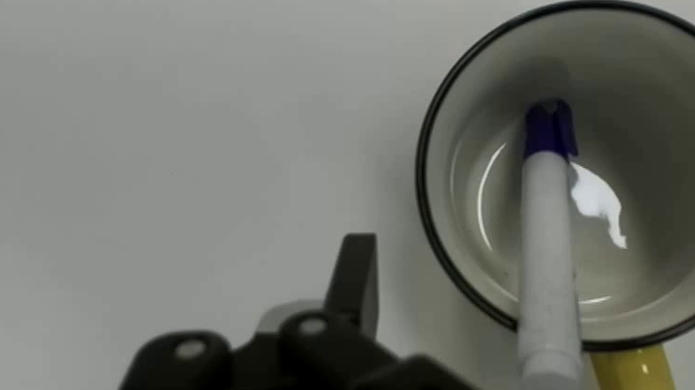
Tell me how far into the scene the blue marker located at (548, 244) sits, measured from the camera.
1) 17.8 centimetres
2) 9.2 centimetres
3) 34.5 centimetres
1

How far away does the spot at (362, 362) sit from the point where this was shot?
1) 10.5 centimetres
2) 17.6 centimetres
1

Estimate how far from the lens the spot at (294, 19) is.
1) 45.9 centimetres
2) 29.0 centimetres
2

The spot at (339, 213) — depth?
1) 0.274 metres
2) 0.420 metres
1

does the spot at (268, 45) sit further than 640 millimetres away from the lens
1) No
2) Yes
1

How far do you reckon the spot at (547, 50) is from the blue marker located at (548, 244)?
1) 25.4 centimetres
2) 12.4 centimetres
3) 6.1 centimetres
3

